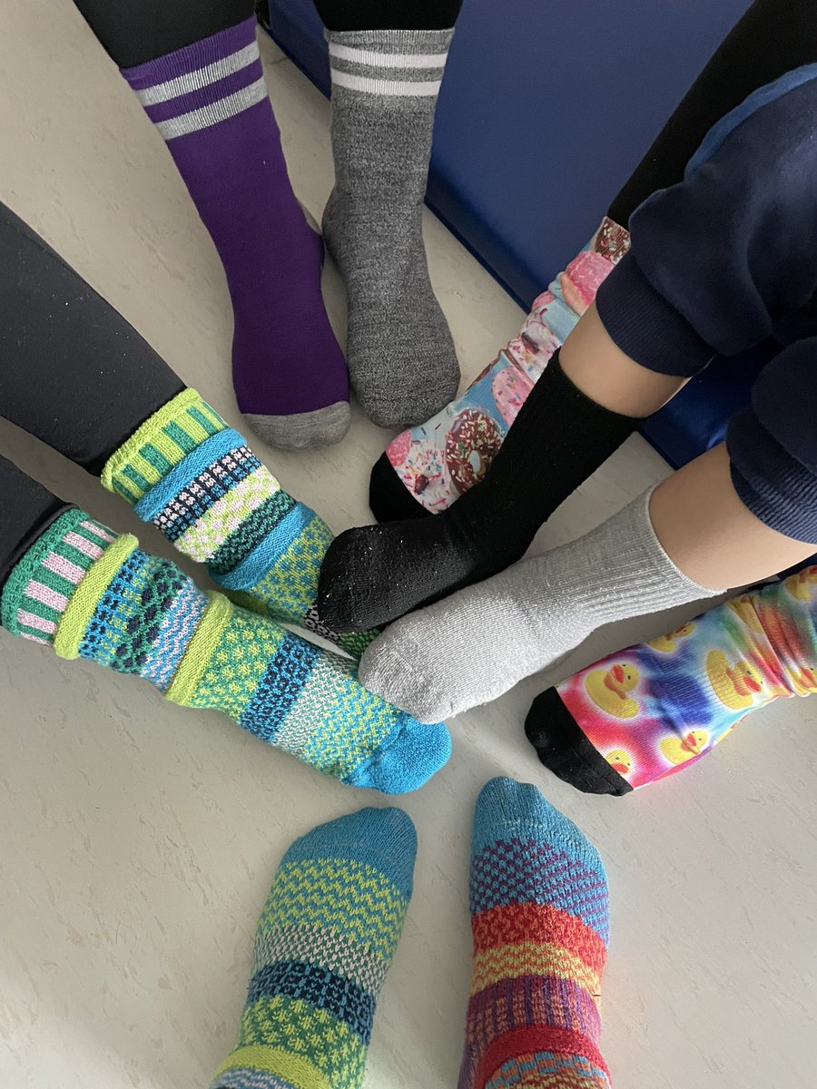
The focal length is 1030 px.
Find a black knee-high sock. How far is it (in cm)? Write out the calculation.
Location: (477, 517)
Opposite edges: (329, 624), (608, 410)
Size in the image = sqrt((608 - 329)**2 + (624 - 410)**2) = 352 px
Actual size ~ 24.2 cm
Depth = focal length * actual size / size in the image = 1030 * 24.2 / 352 = 70.8 cm
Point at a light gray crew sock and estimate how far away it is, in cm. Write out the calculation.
Location: (388, 220)
Opposite edges: (379, 31), (398, 426)
Size in the image = sqrt((398 - 379)**2 + (426 - 31)**2) = 395 px
Actual size ~ 31.5 cm
Depth = focal length * actual size / size in the image = 1030 * 31.5 / 395 = 82.1 cm
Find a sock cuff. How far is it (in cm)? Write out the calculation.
Location: (201, 82)
Opposite edges: (143, 107), (260, 55)
Size in the image = sqrt((260 - 143)**2 + (107 - 55)**2) = 128 px
Actual size ~ 8.9 cm
Depth = focal length * actual size / size in the image = 1030 * 8.9 / 128 = 71.6 cm
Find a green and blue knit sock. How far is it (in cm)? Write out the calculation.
Location: (227, 512)
Opposite edges: (142, 425), (361, 652)
Size in the image = sqrt((361 - 142)**2 + (652 - 425)**2) = 315 px
Actual size ~ 21.3 cm
Depth = focal length * actual size / size in the image = 1030 * 21.3 / 315 = 69.6 cm
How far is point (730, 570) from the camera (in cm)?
60.5
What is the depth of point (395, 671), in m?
0.708
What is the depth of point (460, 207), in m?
0.885
